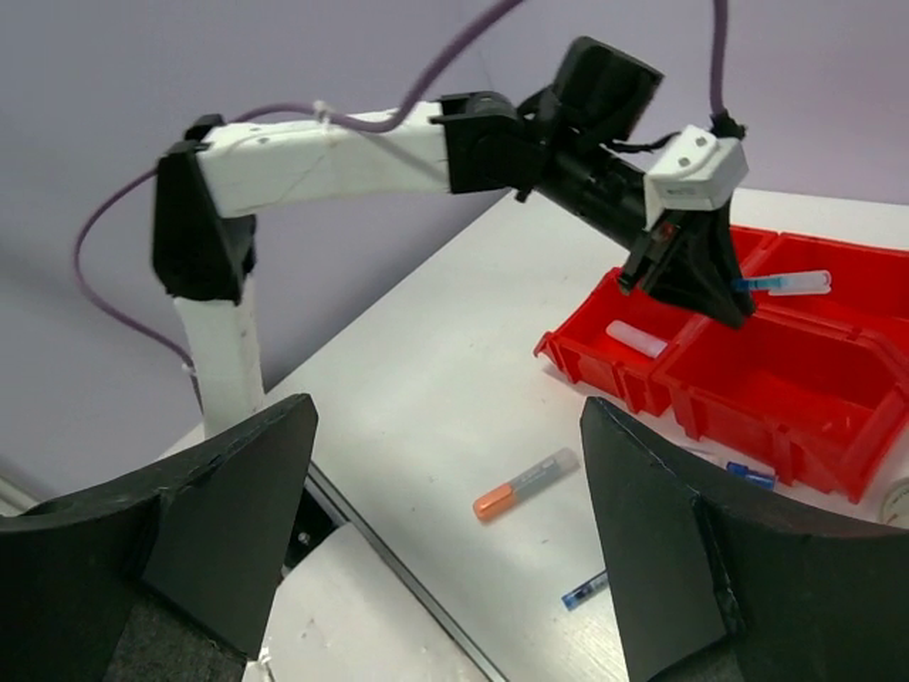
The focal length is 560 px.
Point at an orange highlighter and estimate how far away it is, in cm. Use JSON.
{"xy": [563, 462], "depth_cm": 58.1}
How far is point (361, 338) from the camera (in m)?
0.914
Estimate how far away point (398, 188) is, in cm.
41.2
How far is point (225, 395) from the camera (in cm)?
52.9
